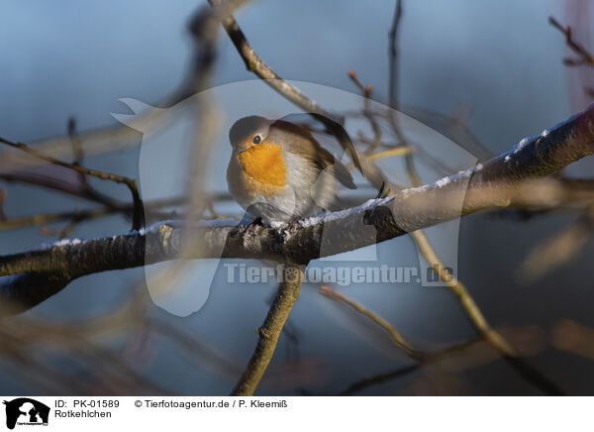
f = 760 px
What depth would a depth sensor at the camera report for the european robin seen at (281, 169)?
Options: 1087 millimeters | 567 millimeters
567 millimeters
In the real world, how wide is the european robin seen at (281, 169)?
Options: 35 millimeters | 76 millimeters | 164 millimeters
76 millimeters
